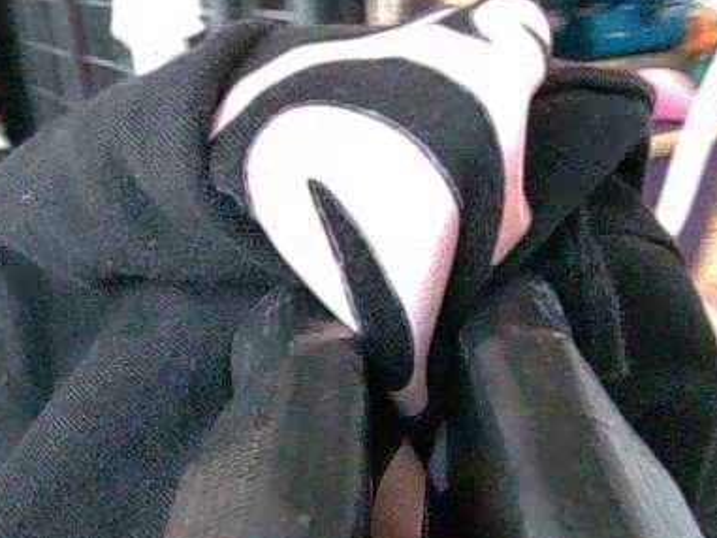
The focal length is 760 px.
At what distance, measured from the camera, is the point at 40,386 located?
0.126 m

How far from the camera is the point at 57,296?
122mm

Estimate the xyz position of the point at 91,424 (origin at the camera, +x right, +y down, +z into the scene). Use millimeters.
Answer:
(-35, 21, 101)

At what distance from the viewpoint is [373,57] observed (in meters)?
0.081

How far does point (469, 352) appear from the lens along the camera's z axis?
71 mm

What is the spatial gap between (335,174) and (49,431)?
5.9 cm

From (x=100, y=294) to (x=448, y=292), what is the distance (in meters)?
0.066

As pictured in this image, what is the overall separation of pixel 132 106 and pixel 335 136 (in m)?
0.040

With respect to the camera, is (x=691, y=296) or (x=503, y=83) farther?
(x=691, y=296)

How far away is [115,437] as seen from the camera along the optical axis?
0.099m

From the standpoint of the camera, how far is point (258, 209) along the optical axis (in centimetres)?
7.7

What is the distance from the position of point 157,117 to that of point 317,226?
1.35 inches

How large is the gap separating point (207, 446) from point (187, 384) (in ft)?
0.114

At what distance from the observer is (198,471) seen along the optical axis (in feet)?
0.212

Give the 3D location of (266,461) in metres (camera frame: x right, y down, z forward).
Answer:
(-0.007, 0.016, 0.062)

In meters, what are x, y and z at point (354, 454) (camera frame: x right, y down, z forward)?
(0.000, 0.015, 0.063)

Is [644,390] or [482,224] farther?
[644,390]

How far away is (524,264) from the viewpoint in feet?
0.291

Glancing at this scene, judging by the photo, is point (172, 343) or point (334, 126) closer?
point (334, 126)

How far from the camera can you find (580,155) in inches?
3.98

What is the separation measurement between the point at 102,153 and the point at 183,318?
0.083ft
